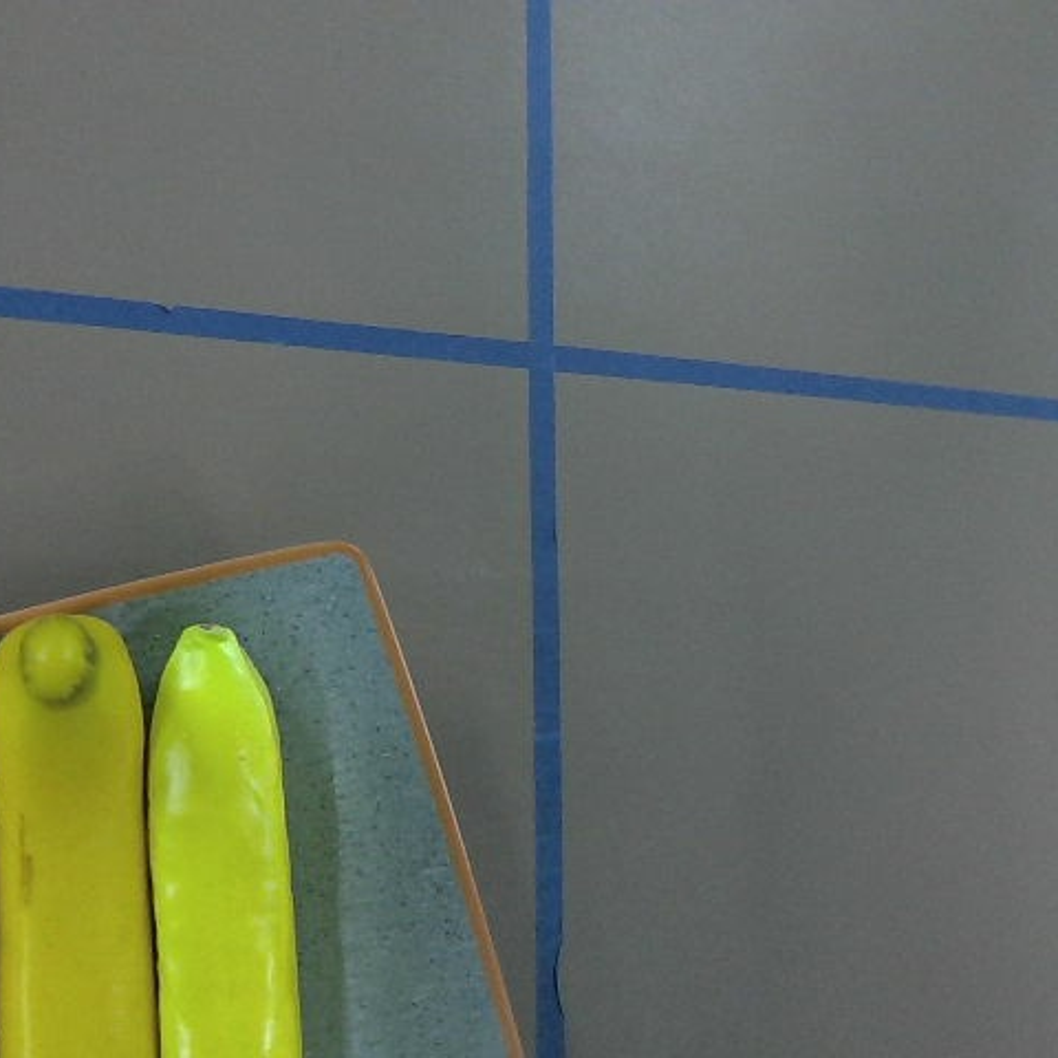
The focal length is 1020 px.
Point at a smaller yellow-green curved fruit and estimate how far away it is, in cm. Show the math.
Position in the image: (221, 871)
Opposite edges: (149, 847), (286, 839)
Size in the image = √((286 − 149)² + (847 − 839)²) = 137 px
Physical size ≈ 3.4 cm
Distance = focal length × physical size ÷ size in the image = 1020 × 3.4 ÷ 137 = 25.3 cm
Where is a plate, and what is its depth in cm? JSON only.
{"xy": [397, 964], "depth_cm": 28.2}
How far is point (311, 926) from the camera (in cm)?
28.3
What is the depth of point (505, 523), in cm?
36.5
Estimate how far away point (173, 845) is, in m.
0.252
